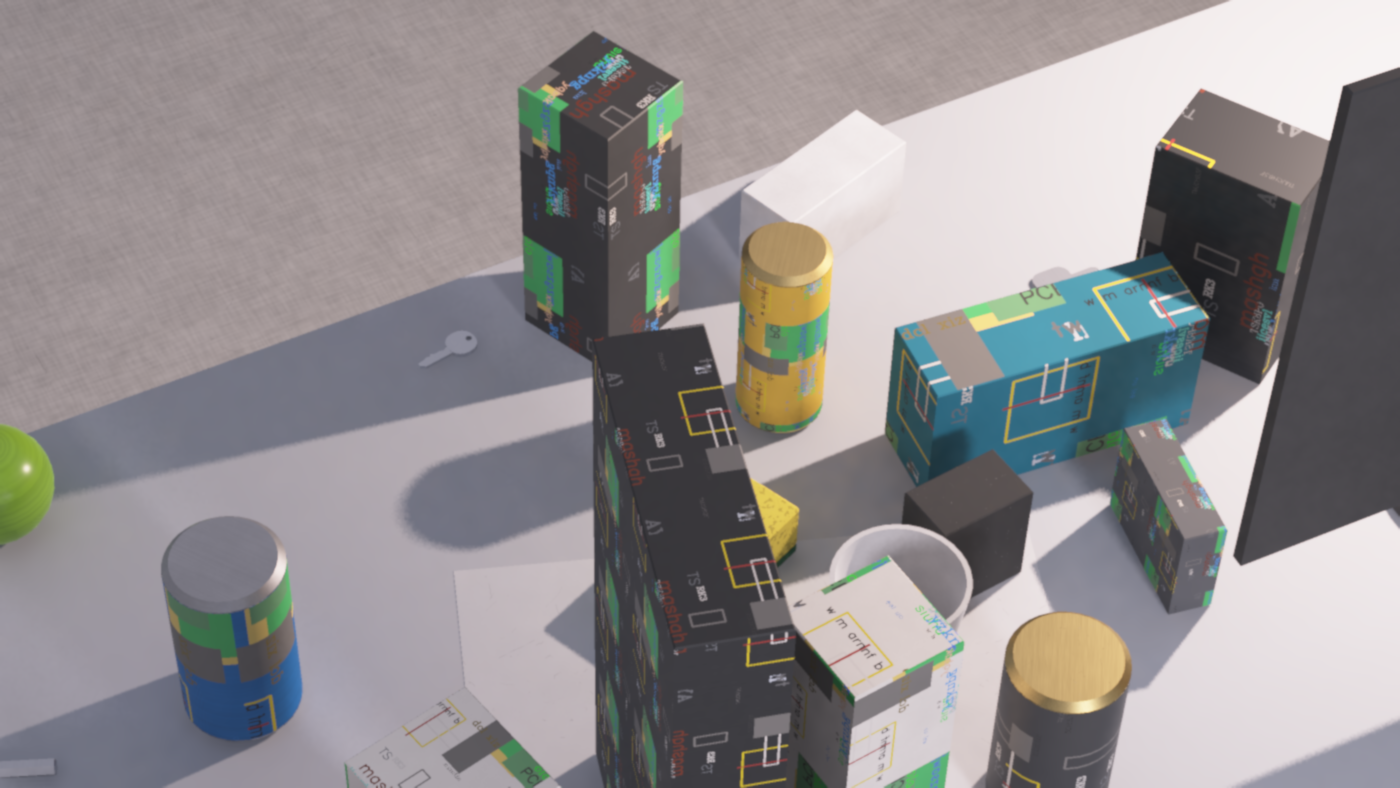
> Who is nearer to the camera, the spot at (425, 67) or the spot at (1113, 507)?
spot at (1113, 507)
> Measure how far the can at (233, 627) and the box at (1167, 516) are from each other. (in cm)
52
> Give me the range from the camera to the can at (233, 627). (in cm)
161
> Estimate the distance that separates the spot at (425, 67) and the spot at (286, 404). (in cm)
123
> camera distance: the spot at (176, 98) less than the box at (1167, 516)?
No.
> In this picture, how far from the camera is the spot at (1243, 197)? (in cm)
179
